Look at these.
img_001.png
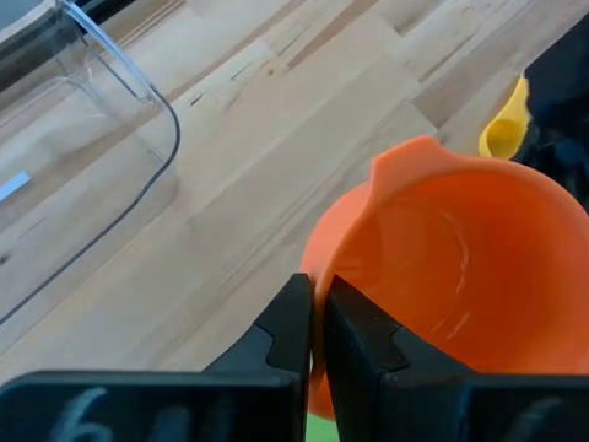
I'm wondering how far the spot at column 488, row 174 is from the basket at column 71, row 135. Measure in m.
My estimate is 0.323 meters.
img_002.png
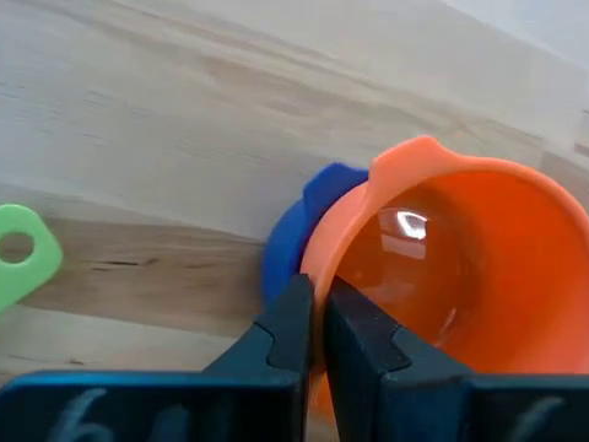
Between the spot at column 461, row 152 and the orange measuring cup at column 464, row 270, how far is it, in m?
My estimate is 0.084 meters.
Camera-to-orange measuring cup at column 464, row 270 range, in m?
Somewhere near 0.146 meters.
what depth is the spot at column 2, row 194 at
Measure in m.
0.143 meters.
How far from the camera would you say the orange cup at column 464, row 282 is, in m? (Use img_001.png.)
Looks like 0.143 meters.
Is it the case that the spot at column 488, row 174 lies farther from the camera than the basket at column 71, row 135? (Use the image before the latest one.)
No
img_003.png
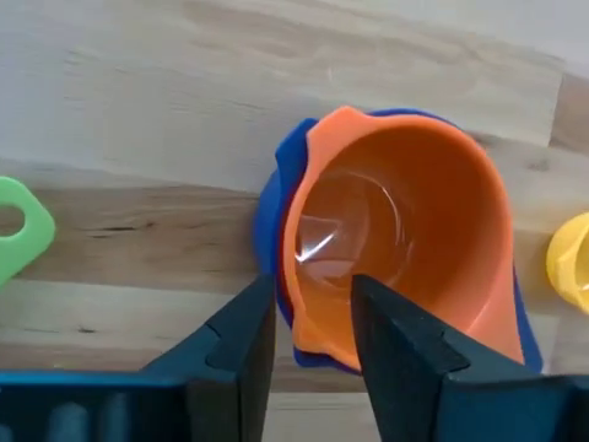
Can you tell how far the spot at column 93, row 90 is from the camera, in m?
It's 0.145 meters away.
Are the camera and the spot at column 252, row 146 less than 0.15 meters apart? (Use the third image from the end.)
No
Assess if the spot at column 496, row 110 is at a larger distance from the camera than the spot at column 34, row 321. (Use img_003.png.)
Yes
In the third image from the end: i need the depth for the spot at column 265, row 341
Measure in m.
Its depth is about 0.067 meters.
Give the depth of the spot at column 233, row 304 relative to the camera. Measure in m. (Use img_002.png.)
Roughly 0.173 meters.
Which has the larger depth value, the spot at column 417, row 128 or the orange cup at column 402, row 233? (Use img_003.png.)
It's the orange cup at column 402, row 233.
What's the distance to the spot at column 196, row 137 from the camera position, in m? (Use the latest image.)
Roughly 0.158 meters from the viewpoint.
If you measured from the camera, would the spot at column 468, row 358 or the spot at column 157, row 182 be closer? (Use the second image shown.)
the spot at column 468, row 358
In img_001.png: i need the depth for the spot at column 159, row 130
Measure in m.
The spot at column 159, row 130 sits about 0.336 meters away.
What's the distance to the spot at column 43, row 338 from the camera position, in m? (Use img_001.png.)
0.291 meters.
